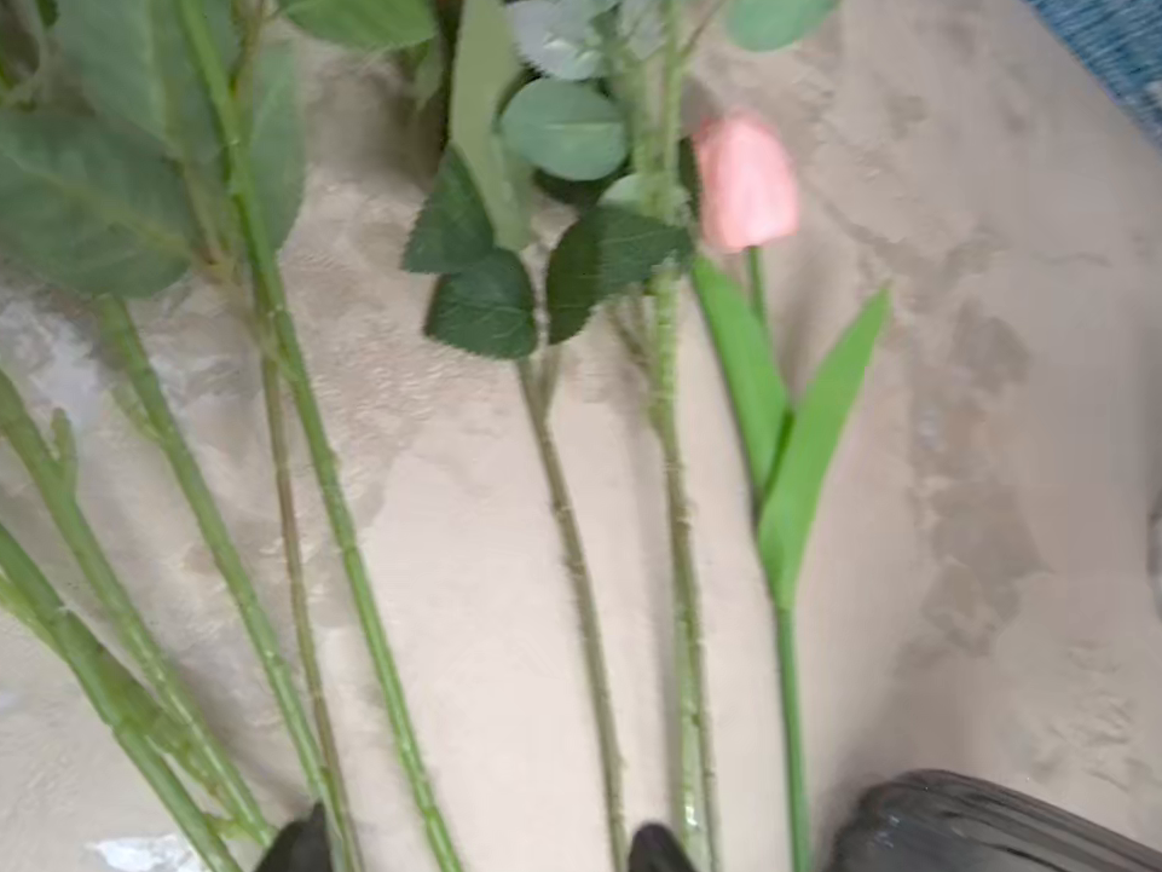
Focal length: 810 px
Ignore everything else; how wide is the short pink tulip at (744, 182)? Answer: About 3.0 cm.
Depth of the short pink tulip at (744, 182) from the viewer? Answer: I'd estimate 26.2 cm.
